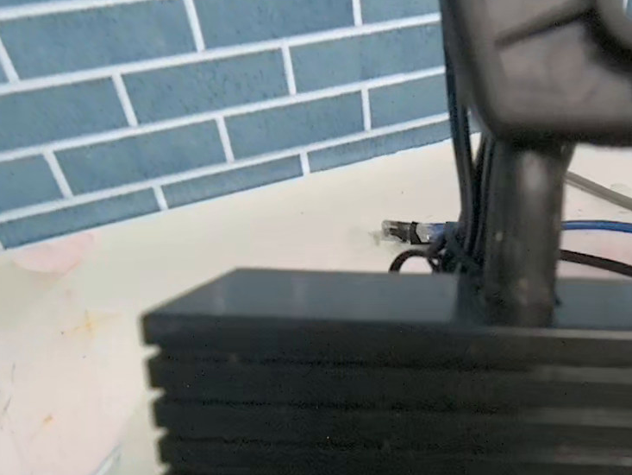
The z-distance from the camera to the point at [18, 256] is 0.485 meters.
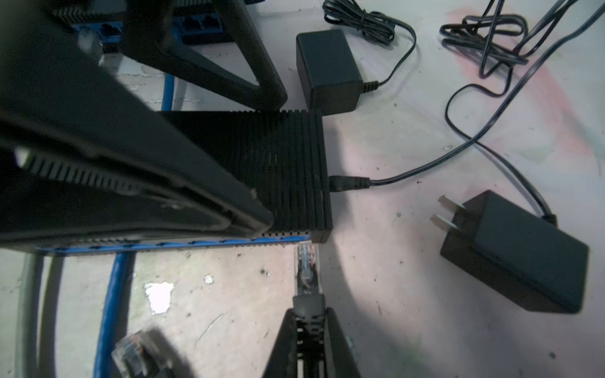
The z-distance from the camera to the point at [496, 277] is 0.105 meters.
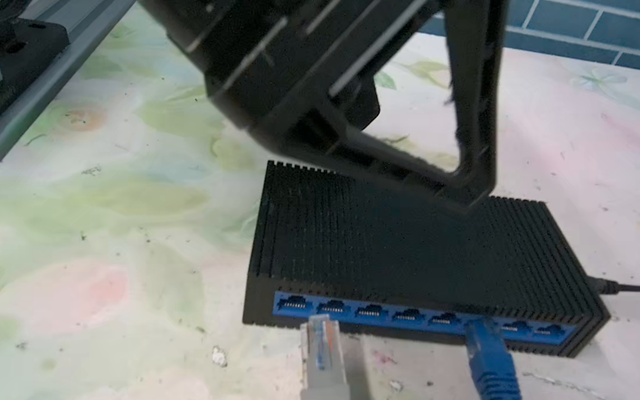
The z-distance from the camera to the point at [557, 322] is 0.150 meters.
